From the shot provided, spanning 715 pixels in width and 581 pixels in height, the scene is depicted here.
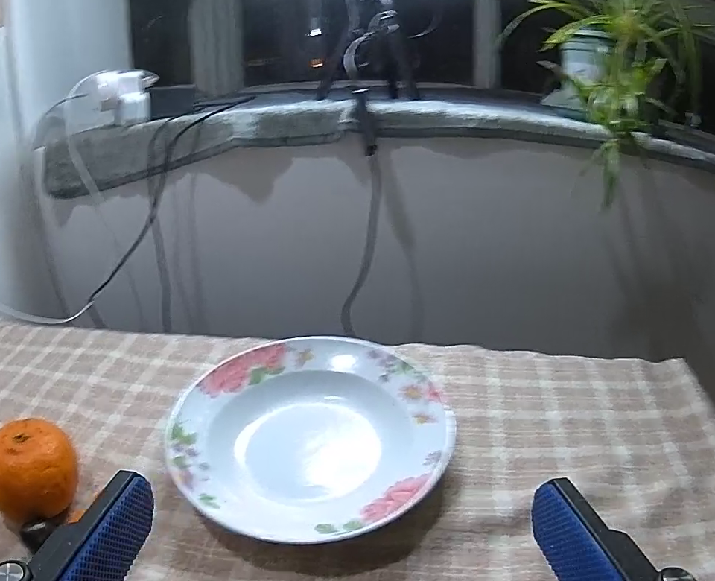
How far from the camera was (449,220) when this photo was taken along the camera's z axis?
0.504 metres

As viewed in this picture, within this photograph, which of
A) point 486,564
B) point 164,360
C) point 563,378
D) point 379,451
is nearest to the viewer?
point 486,564

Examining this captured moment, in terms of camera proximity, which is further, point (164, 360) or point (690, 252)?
point (690, 252)

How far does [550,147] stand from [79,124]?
68.3cm

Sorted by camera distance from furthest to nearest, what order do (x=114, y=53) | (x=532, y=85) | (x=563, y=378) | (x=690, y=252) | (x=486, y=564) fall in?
(x=532, y=85), (x=114, y=53), (x=690, y=252), (x=563, y=378), (x=486, y=564)

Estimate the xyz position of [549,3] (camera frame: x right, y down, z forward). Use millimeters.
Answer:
(236, -363, 451)

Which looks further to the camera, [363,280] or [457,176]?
[363,280]

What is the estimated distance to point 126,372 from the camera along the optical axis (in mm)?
369

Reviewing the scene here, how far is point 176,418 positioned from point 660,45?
1.848ft

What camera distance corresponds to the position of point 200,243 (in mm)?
557

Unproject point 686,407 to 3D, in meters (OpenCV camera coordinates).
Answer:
(0.284, 0.089, 0.310)

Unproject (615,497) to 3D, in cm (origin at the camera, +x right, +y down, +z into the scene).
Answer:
(17.1, 12.9, 24.2)

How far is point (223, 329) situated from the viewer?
611 mm

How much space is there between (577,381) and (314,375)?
0.222 metres

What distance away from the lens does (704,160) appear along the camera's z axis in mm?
409

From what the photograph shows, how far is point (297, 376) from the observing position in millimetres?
337

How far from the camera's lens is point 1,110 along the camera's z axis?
1.504 feet

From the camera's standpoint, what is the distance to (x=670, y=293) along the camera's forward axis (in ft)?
1.617

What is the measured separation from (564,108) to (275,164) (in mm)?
357

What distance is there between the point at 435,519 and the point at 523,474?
74 mm

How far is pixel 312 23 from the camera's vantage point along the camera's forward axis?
3.657 feet

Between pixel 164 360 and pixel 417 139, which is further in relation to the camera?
pixel 417 139

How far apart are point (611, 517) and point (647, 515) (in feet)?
0.091
